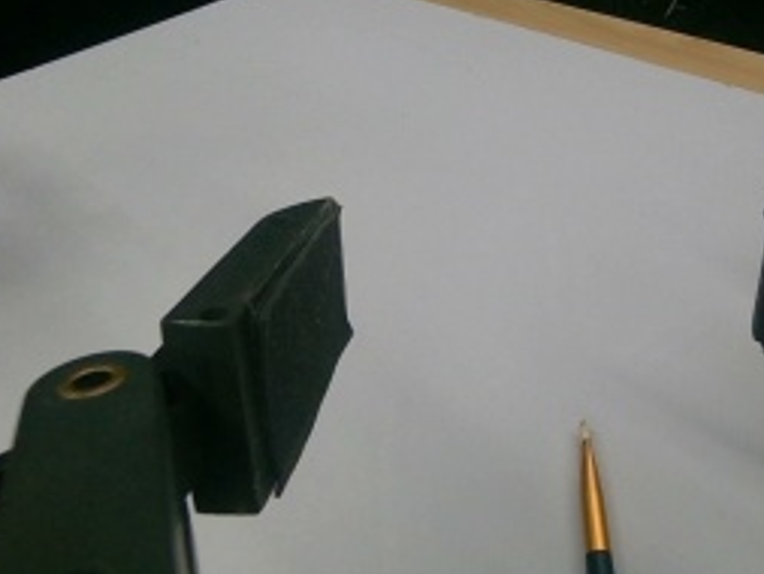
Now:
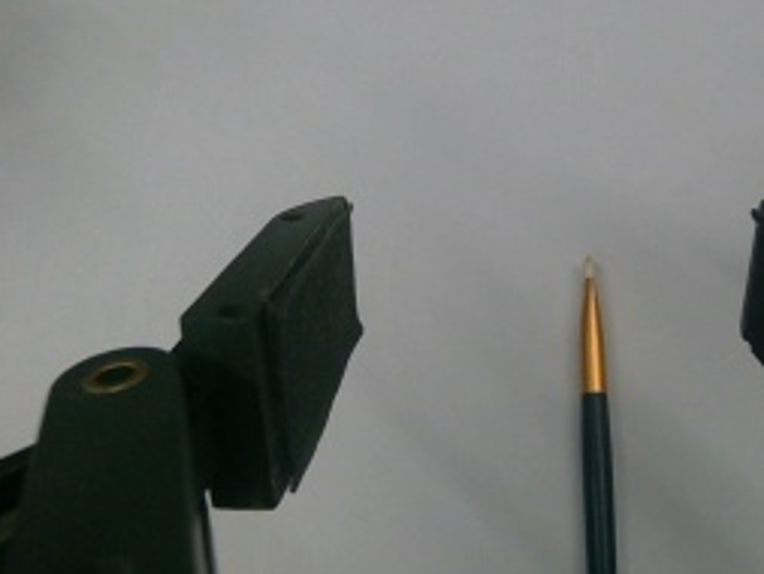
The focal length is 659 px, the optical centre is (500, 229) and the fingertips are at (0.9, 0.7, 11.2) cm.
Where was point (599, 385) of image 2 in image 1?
[602, 543]
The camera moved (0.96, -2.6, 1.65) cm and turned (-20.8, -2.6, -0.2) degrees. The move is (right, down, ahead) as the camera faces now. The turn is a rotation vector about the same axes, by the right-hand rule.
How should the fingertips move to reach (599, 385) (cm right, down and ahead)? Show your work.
Same point in image 1: (602, 543)
Lens distortion: small
Without the rotation = (602, 543) rotated by (20.8, 2.6, 0.2) degrees = (621, 284)
Disparity in y = 284 - 385 = -101 px
Pixels from centre = 284 - 229 = 55 px
Depth = (focal length * move down - pixels from centre * move ahead) / disparity = (659 * (-2.6) - 55 * 1.65) / (-101) = (-1713.4 - 90.75) / (-101) = -1804.15 / (-101) = 17.9 cm
Right of the camera = (x - centre x) * depth / focal length = (599 - 500) * 17.9 / 659 = 2.7 cm
Down from the camera = (y - centre y) * depth / focal length = (385 - 229) * 17.9 / 659 = 4.2 cm
From the fingertips = (right, down, depth) - fingertips = (2.7, 4.2, 17.9) - (0.9, 0.7, 11.2) = (1.8, 3.5, 6.7) cm
Would closing now pinch that exact spot? no
